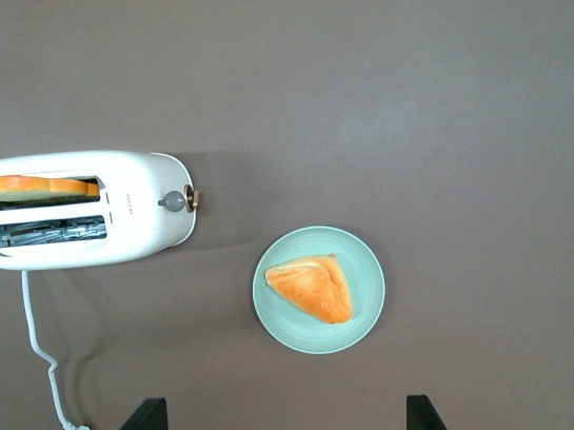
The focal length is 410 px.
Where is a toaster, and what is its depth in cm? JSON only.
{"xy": [141, 215], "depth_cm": 44.9}
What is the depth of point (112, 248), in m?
0.455
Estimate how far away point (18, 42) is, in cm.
56.6
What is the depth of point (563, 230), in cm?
62.2
